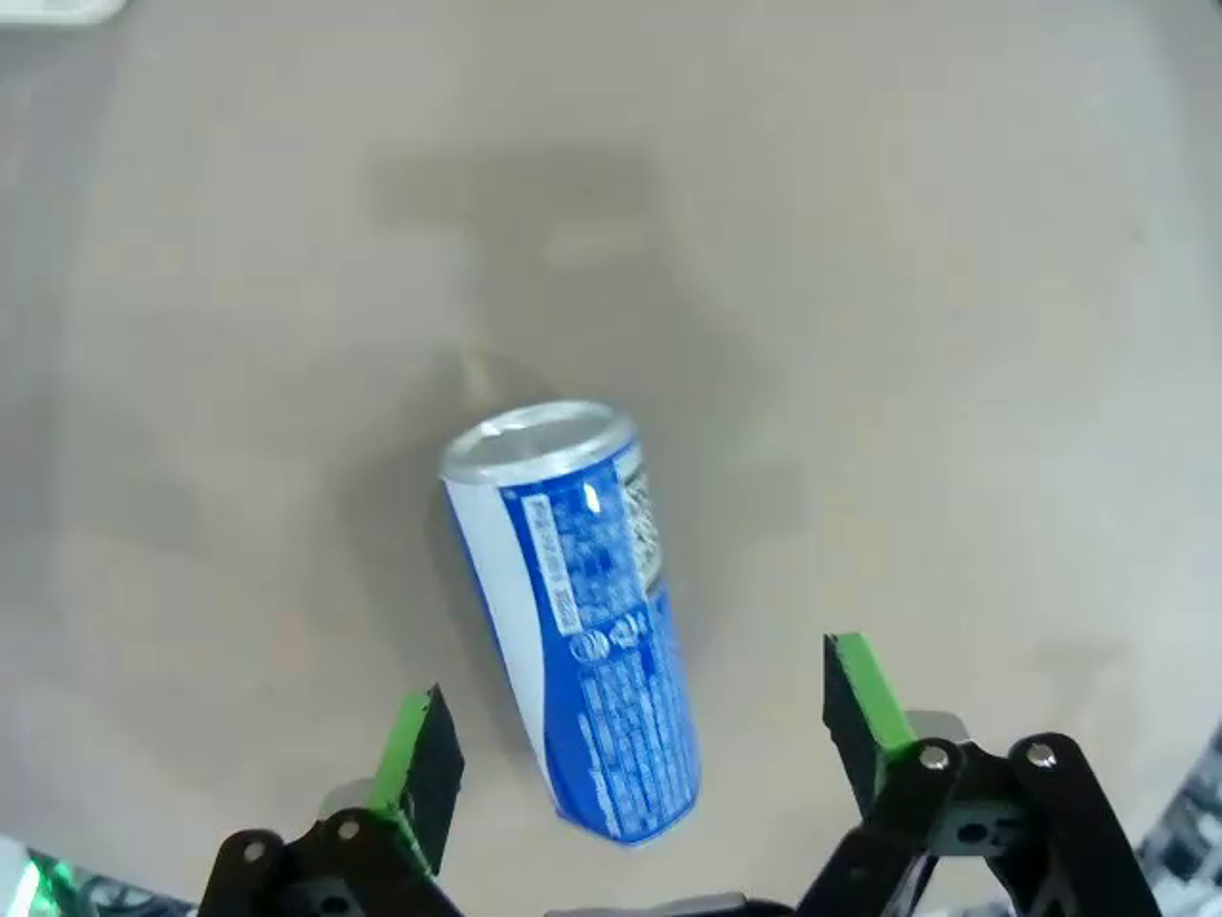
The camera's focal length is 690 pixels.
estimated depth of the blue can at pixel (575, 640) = 0.175 m.
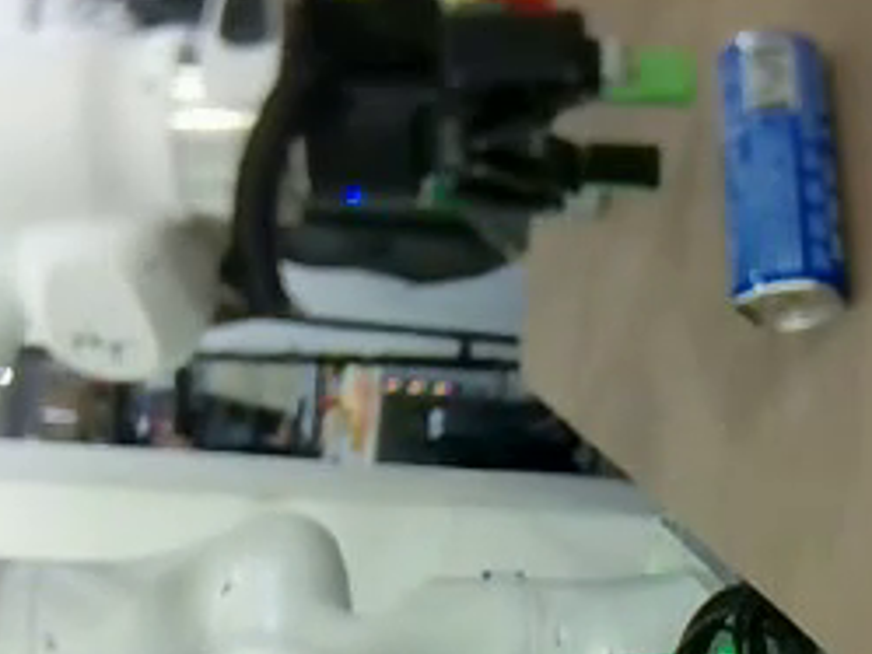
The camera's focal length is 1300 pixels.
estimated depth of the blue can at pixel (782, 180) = 0.557 m.
